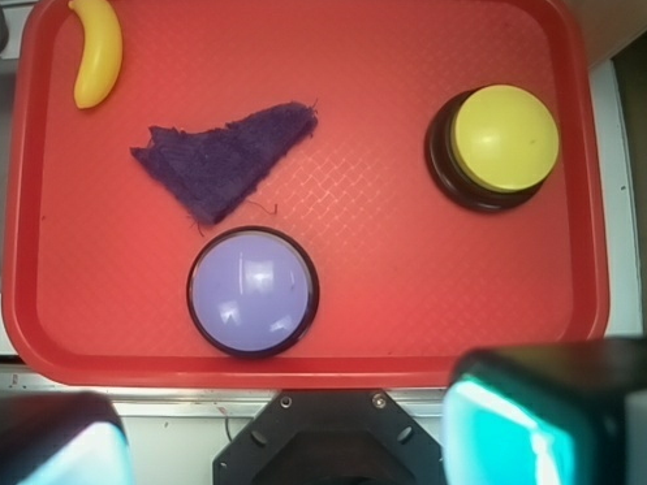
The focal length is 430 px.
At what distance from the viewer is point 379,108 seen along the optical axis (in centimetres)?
31.0

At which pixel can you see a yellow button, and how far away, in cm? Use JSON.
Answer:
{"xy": [499, 143], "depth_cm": 27.6}

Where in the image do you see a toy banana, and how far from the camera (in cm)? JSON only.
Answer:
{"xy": [95, 46], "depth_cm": 28.3}

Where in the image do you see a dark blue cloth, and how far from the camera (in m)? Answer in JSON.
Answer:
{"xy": [223, 160], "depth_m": 0.278}

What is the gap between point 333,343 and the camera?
11.20 inches

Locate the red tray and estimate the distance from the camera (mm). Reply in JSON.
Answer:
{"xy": [41, 310], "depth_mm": 270}

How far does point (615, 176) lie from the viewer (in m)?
0.321

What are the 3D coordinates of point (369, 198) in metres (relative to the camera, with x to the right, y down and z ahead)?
(0.031, -0.030, 0.300)

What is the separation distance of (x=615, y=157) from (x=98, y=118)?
37.8 cm

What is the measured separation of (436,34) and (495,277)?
182 millimetres

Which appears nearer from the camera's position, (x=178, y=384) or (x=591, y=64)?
(x=178, y=384)

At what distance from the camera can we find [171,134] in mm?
272

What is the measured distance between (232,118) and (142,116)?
63 mm

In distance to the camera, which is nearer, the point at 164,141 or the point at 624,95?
the point at 164,141

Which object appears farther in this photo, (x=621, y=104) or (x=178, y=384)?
(x=621, y=104)

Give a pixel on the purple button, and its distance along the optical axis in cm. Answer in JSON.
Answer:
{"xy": [254, 289], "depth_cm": 25.1}

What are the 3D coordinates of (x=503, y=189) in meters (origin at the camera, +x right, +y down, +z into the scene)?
(0.113, -0.034, 0.276)

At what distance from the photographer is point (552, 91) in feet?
1.063

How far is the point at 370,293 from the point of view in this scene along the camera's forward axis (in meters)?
0.291

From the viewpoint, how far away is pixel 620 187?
32.1cm

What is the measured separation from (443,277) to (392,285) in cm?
3.5

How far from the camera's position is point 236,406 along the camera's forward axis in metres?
0.272
